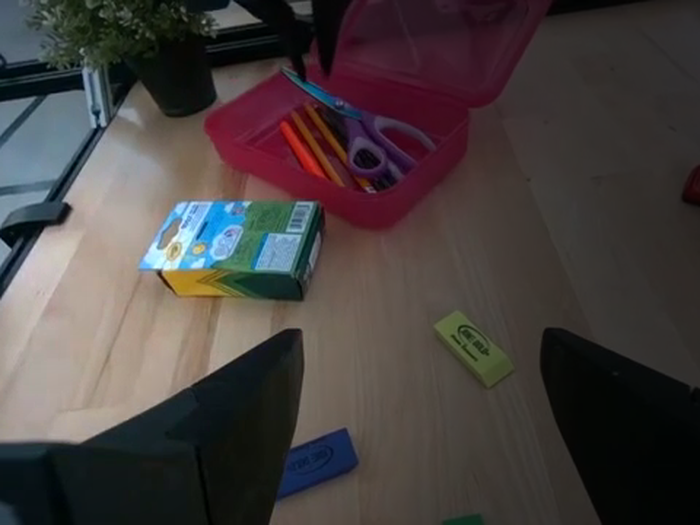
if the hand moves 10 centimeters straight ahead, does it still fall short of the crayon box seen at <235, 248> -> Yes
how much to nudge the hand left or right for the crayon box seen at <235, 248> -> 10.6 centimeters to the left
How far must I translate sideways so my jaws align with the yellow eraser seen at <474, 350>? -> 4.7 centimeters to the right
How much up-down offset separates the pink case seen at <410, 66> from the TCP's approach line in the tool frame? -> 7.3 centimeters up
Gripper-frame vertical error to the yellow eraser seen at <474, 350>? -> 8.6 centimeters down
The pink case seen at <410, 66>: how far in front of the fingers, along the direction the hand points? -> 38.7 centimeters
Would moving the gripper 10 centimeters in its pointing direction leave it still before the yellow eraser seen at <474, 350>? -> Yes
